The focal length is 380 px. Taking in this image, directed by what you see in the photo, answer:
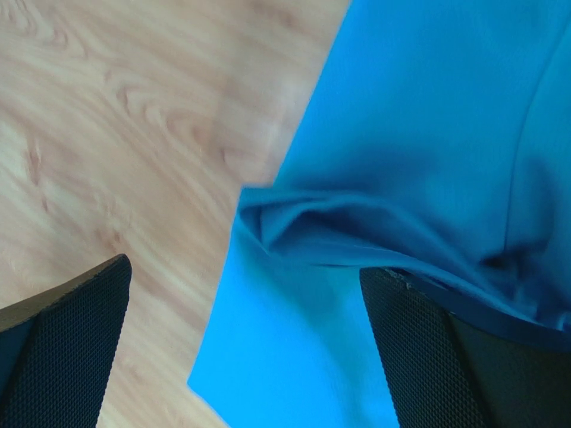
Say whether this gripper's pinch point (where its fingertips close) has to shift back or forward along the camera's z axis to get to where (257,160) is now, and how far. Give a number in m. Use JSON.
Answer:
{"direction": "forward", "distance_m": 0.035}

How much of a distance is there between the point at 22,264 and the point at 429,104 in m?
0.346

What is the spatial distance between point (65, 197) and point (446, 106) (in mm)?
248

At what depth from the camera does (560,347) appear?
0.061 meters

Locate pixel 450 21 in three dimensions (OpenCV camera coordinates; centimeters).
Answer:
(5.2, -6.1, 12.6)

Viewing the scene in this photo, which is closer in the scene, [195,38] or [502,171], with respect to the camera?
[502,171]

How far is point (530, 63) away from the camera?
0.392ft

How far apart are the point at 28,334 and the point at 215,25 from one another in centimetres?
15.0

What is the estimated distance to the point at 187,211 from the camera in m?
0.214

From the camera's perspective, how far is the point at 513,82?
122 millimetres

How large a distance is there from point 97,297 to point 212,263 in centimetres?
10.8

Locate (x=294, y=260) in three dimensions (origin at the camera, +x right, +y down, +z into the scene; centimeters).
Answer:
(0.3, 2.0, 16.5)

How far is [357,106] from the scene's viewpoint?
0.473 ft

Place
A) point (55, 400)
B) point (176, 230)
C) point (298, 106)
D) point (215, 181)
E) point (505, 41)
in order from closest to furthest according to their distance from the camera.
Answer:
point (55, 400)
point (505, 41)
point (298, 106)
point (215, 181)
point (176, 230)

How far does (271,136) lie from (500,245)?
100 mm

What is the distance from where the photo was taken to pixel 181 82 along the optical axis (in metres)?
0.190

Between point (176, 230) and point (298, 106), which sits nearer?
point (298, 106)

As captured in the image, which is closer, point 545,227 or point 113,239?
point 545,227

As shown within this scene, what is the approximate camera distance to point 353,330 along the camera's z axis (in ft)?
0.570

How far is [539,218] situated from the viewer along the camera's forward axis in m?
0.125

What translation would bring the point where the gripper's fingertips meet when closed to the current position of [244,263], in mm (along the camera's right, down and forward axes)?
(-5, 7, 35)

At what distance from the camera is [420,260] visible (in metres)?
0.139

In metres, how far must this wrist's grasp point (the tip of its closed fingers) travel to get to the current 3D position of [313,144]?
0.052

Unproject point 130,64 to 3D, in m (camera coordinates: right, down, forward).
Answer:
(-0.084, -0.081, 0.200)

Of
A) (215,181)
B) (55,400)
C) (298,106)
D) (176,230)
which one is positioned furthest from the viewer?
(176,230)

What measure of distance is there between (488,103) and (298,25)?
7.8 cm

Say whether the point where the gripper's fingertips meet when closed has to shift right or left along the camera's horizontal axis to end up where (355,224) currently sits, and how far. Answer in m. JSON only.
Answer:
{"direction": "right", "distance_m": 0.042}
